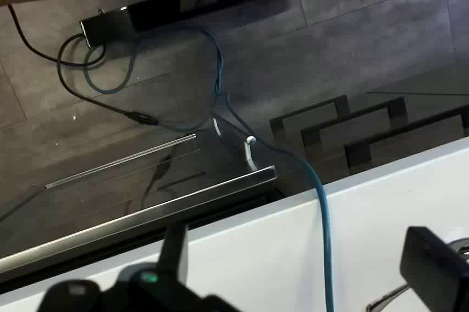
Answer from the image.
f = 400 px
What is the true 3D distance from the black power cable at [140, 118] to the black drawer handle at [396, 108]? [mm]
779 millimeters
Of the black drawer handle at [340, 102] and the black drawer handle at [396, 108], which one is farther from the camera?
the black drawer handle at [340, 102]
